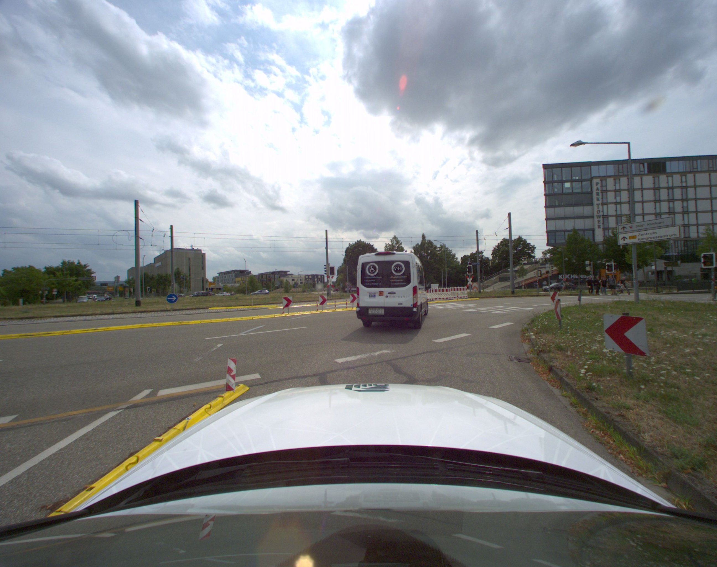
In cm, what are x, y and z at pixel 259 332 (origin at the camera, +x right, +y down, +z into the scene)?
(-327, 156, 840)

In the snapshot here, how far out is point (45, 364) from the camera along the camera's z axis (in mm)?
5348

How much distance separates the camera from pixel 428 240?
2290 inches

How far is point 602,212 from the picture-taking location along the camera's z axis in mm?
61901

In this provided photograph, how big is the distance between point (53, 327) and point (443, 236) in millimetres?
30199

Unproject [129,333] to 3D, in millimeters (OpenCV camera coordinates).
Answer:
(-7598, 1653, 8720)

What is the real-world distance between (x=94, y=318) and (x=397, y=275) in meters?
14.9

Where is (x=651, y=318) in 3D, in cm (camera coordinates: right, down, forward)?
(985, 123, 919)

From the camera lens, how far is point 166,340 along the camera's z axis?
7404mm

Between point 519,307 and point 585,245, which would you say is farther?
point 585,245

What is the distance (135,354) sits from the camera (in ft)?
19.5

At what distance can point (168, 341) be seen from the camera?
7.32 m

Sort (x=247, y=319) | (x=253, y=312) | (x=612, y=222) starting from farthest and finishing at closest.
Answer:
(x=612, y=222) → (x=253, y=312) → (x=247, y=319)

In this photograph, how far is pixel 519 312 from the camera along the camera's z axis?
13.0 meters

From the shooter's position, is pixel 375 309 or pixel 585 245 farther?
pixel 585 245

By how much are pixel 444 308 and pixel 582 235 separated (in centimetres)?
5004

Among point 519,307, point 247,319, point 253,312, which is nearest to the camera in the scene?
point 247,319

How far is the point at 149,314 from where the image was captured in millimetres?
14079

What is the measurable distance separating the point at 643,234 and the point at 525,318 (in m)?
11.5

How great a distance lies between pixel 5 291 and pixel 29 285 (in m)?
8.28

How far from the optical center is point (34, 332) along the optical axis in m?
9.05

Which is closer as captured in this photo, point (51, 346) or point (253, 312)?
point (51, 346)

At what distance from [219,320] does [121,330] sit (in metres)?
3.12
